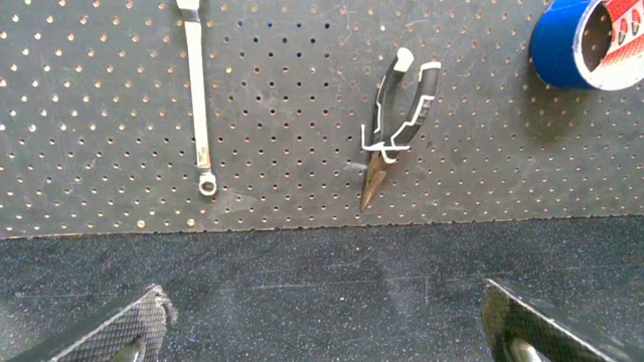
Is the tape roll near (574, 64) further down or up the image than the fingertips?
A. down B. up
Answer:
B
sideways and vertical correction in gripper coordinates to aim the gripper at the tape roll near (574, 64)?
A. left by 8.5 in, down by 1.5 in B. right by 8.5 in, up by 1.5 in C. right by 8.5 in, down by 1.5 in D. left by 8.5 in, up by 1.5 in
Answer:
B
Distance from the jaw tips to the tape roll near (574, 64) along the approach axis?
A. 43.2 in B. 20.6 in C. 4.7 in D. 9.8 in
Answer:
D
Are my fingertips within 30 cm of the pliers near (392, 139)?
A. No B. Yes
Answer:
B
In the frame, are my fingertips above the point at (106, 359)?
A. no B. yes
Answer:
B
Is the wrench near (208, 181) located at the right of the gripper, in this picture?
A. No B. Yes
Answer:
A
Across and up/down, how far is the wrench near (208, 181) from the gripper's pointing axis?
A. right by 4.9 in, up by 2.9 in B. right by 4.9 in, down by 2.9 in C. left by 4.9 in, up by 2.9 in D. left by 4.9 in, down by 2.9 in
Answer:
D
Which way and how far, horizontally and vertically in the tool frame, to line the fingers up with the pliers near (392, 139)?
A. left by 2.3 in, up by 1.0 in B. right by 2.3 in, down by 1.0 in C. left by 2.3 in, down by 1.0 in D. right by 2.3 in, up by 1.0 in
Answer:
B
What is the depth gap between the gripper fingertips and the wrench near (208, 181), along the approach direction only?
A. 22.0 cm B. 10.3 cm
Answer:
A
